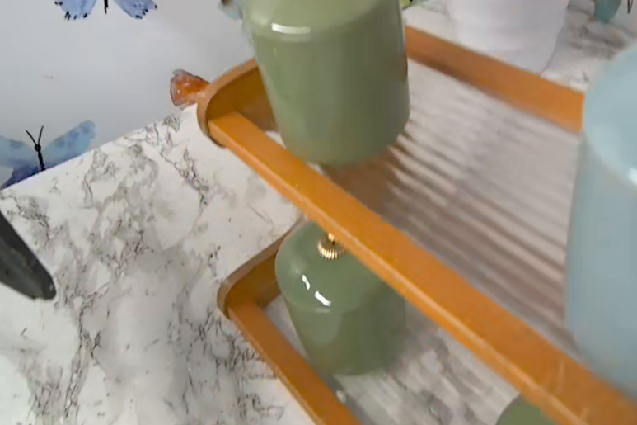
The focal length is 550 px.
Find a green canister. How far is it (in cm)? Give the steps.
Pixel: (320, 10)
Edges: (256, 59), (404, 44)
Span in pixels = sqrt((404 - 256)**2 + (59 - 44)**2) = 149 px
Physical span ~ 6.9 cm
Distance = focal length * physical span / span in pixels = 550 * 6.9 / 149 = 25.5 cm
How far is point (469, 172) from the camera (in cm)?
27.3
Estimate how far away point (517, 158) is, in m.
0.272
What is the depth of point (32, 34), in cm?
61.9
